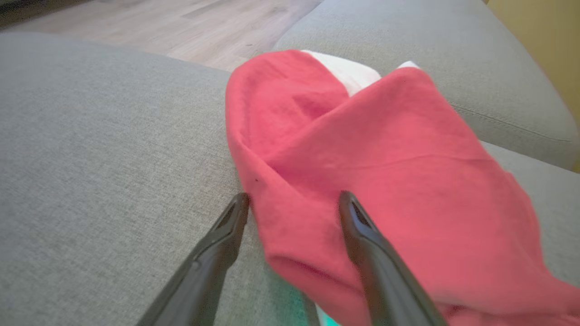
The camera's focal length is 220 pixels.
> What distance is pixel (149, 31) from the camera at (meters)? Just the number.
1.132
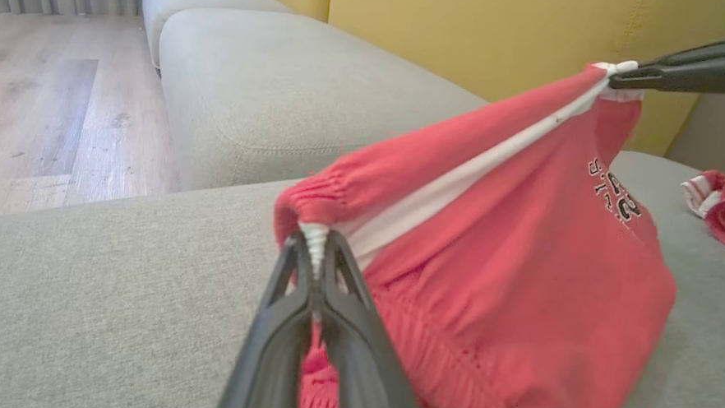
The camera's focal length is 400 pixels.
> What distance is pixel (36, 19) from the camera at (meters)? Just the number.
2.390
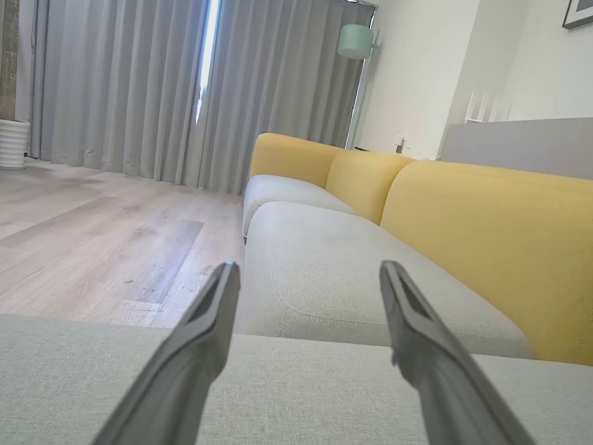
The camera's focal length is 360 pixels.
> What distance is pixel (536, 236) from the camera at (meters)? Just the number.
0.807
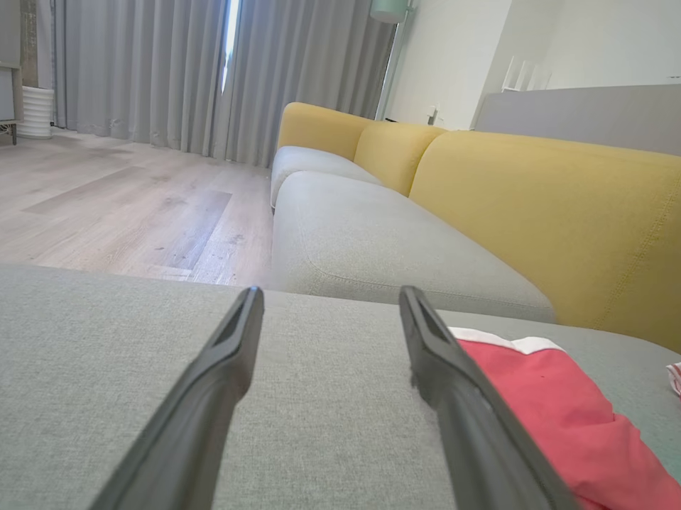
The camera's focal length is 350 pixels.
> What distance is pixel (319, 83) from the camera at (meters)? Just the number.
3.339
